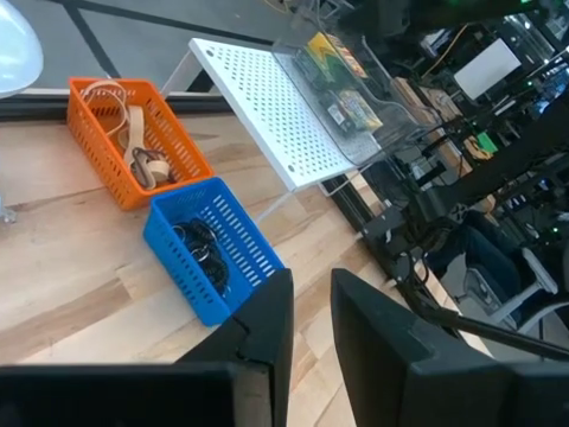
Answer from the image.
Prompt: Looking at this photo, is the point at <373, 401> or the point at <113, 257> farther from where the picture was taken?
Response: point at <113, 257>

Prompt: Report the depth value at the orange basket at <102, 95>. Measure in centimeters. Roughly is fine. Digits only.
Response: 44

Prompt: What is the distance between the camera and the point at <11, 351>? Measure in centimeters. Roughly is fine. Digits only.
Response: 29

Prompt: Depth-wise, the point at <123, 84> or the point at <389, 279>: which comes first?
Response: point at <123, 84>

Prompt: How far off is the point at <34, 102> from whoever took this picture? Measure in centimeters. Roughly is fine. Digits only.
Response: 40

